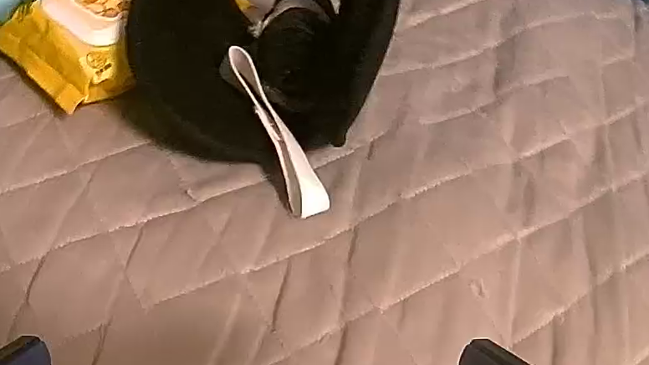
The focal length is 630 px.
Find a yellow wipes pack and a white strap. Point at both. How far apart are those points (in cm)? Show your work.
Yellow wipes pack: at (79, 30), depth ≈ 32.2 cm
White strap: at (288, 139), depth ≈ 30.5 cm
Difference in the image plane ≈ 12.7 cm
Depth difference = 32.2 − 30.5 = 1.7 cm
Total distance = √(difference in the image plane² + depth difference²) = √(12.7² + 1.7²) = 12.8 cm
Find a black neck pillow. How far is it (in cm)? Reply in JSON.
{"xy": [183, 55], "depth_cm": 31.5}
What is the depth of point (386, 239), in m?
0.300
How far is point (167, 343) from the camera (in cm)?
25.7
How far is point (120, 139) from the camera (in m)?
0.325
